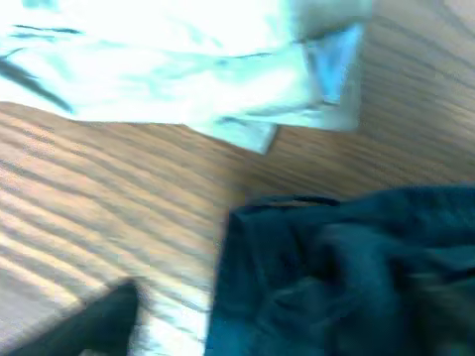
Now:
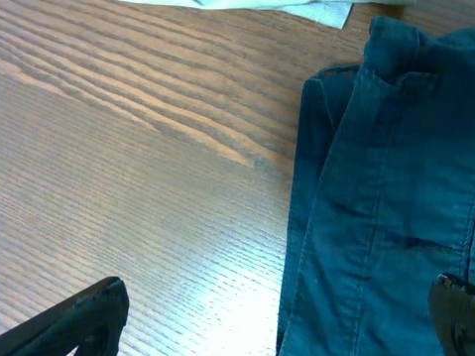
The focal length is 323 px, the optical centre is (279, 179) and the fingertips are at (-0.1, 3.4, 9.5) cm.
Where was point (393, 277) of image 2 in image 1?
out of view
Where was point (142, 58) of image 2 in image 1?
out of view
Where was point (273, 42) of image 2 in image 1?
[172, 162]
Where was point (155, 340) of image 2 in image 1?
out of view
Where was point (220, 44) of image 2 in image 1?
[101, 161]
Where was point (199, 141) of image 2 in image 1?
[55, 299]
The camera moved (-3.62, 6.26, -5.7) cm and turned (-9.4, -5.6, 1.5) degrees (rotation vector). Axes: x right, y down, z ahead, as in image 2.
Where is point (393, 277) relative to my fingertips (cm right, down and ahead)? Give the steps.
Same point in image 1: out of view, so can't triangulate
Depth ≈ 20.6 cm
Right of the camera = (x − centre x) × depth / focal length = (393 − 279) × 20.6 / 323 = 7.3 cm
Down from the camera = (y − centre y) × depth / focal length = (277 − 179) × 20.6 / 323 = 6.3 cm
From the fingertips = (right, down, depth) − fingertips = (7.3, 6.3, 20.6) − (-0.1, 3.4, 9.5) = (7.4, 2.9, 11.1) cm
If I closed now, would that point be between the fingertips? no
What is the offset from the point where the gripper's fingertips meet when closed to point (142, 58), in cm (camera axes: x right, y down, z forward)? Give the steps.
Same point in image 1: out of view, so can't triangulate
Depth ≈ 24.2 cm
Right of the camera = (x − centre x) × depth / focal length = (142 − 279) × 24.2 / 323 = -10.3 cm
Down from the camera = (y − centre y) × depth / focal length = (58 − 179) × 24.2 / 323 = -9.1 cm
From the fingertips = (right, down, depth) − fingertips = (-10.3, -9.1, 24.2) − (-0.1, 3.4, 9.5) = (-10.2, -12.5, 14.7) cm
If I closed now, would that point be between the fingertips? no
